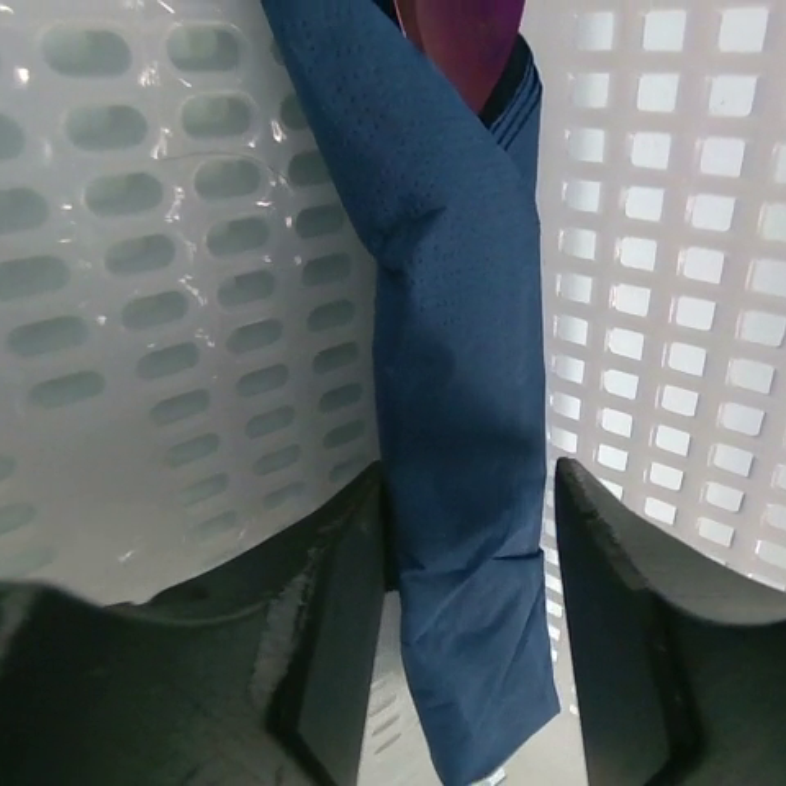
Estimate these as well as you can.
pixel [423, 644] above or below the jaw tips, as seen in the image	Below.
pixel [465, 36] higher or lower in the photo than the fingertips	Higher.
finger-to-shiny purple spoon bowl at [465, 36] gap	89 millimeters.
